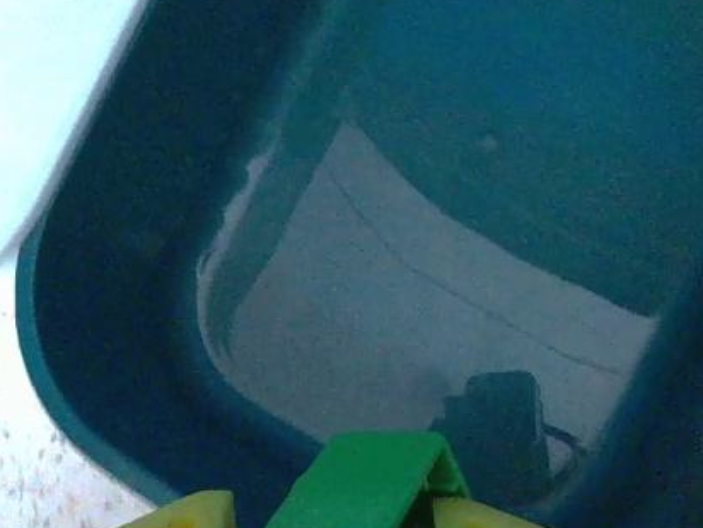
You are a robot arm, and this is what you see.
What's the depth of the spot at column 2, row 513 in this frame, in inches? Spell it out.
Eight inches
quick q: the spot at column 19, row 149 under 6 inches from the cam?
Nope
Please tell me the depth of the spot at column 458, row 125 as seen from the camera. Use inches. Spell it out.
Eight inches
Taking 10 inches as the threshold, is the spot at column 526, row 354 beyond it from the camera?
Nope
What is the depth value of the spot at column 238, row 438, in inches? Spell it out.
Eight inches
Estimate how far from the lens the spot at column 335, row 417 is. Use inches. Spell it out.
Eight inches
Between the spot at column 19, row 149 and the spot at column 526, row 354, how far is it, in inches? Spell it out.
Eight inches
What distance separates the spot at column 299, row 369 from the camera, in inches? Spell it out.
Eight inches
